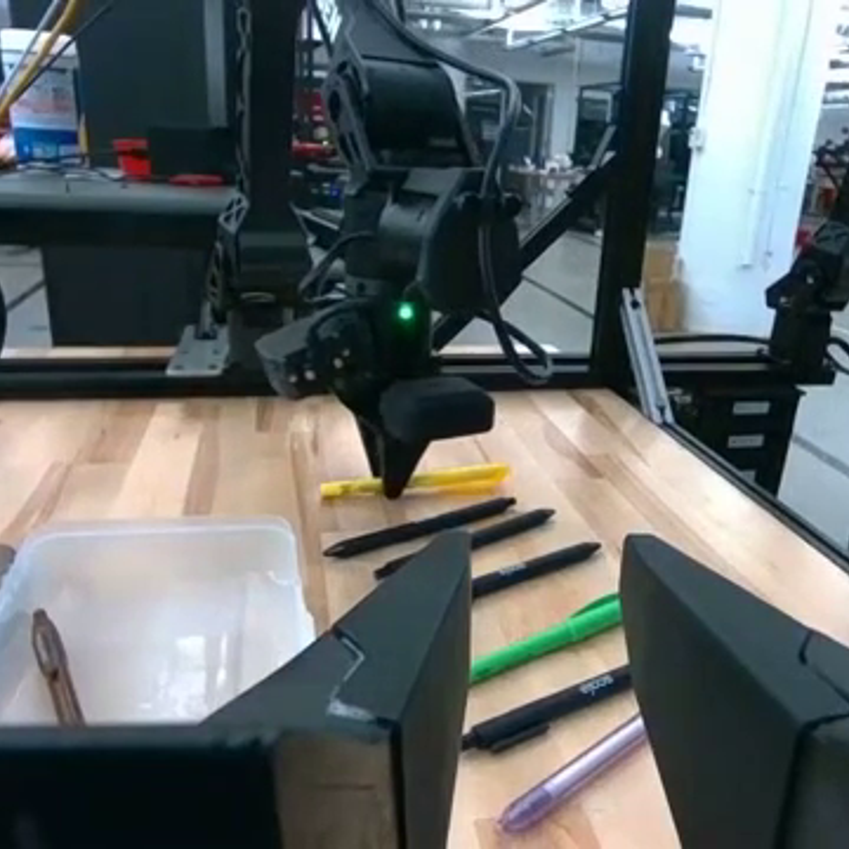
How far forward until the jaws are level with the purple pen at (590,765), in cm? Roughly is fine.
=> 16 centimeters
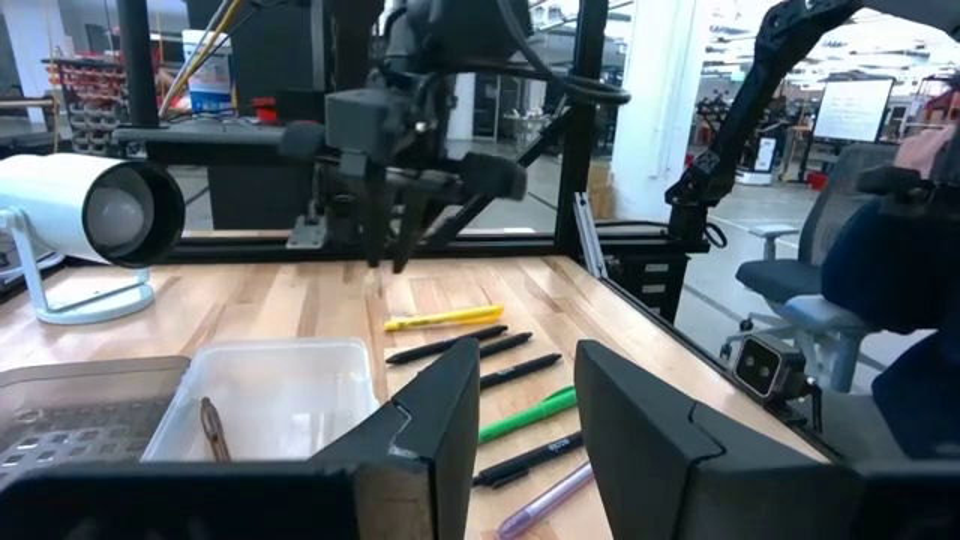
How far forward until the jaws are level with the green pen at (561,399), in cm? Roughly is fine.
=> 26 centimeters
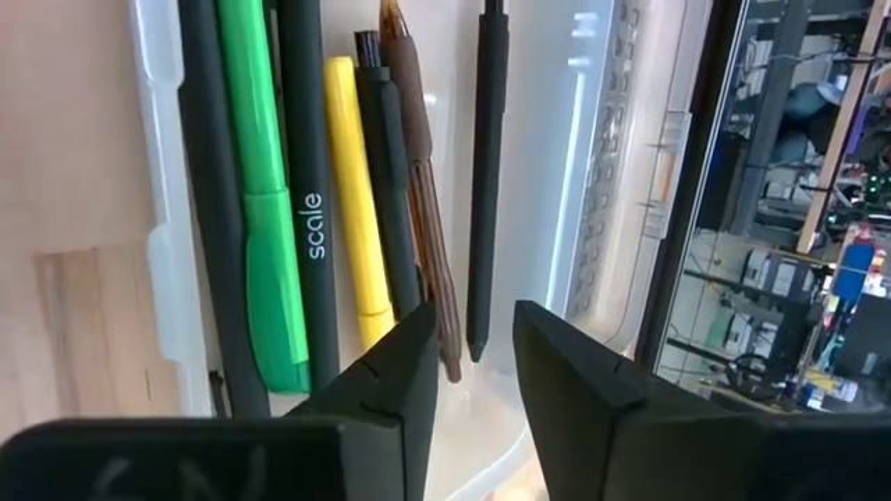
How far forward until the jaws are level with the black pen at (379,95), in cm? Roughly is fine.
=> 4 centimeters
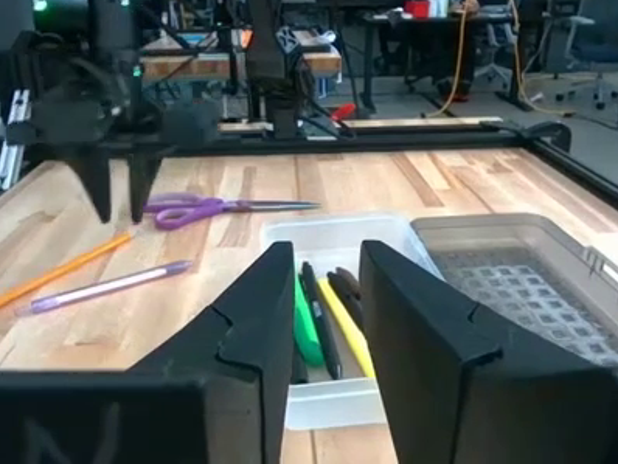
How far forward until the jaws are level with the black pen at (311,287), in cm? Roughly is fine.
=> 25 centimeters
